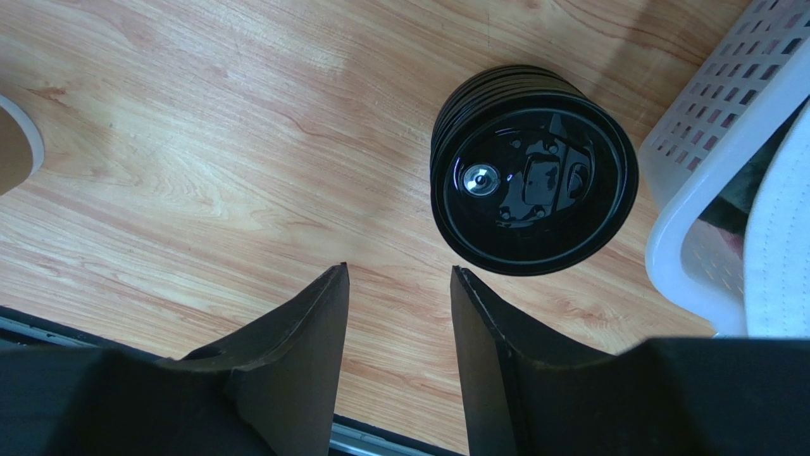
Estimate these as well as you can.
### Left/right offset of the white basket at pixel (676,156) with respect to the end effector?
Right 136 mm.

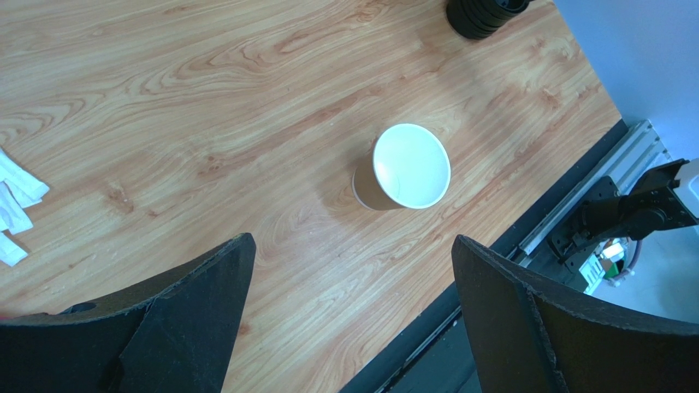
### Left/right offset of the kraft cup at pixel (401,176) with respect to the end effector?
Right 54 mm.

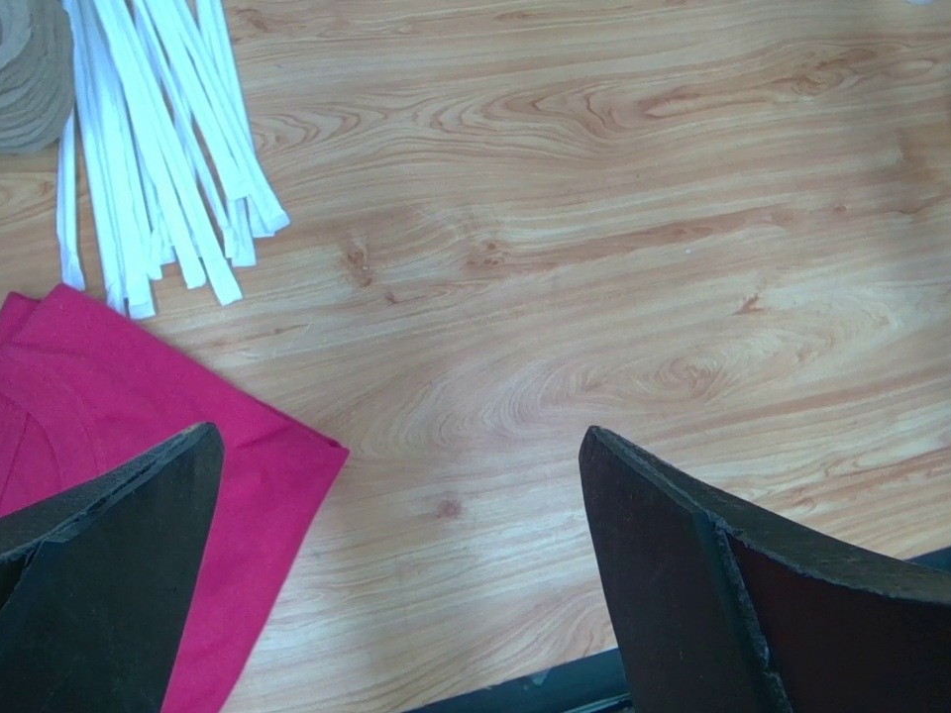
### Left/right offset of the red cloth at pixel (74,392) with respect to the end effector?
Left 192 mm.

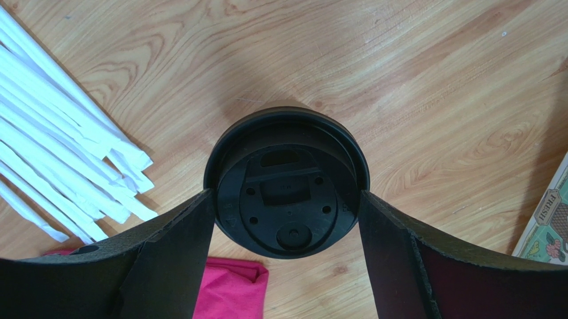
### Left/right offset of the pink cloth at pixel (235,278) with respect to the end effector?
Left 50 mm.

